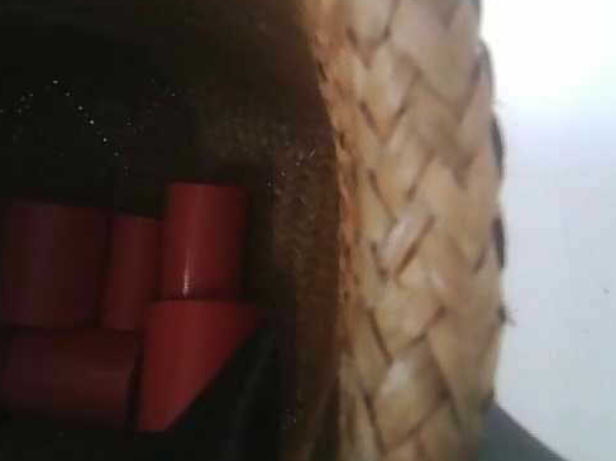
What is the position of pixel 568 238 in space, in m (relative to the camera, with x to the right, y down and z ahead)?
(0.138, 0.004, 0.327)

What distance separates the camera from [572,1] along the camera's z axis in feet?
1.16

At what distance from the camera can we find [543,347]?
0.32 meters

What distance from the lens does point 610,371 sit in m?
0.31

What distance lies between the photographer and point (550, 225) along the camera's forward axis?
32.9 cm

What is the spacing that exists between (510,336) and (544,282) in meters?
0.03

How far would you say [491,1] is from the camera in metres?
0.36

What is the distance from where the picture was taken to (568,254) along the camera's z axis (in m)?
0.33

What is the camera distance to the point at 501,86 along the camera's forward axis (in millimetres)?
346

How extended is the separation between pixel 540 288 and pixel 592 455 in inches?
3.30

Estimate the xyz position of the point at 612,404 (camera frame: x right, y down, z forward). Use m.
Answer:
(0.152, 0.087, 0.310)

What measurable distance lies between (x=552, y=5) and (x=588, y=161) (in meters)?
0.10

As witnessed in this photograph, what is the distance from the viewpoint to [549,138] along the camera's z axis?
33.9cm

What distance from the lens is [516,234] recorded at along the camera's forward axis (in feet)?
1.08

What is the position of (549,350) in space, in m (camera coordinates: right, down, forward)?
(0.123, 0.061, 0.316)

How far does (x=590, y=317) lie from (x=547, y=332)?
2.4 cm
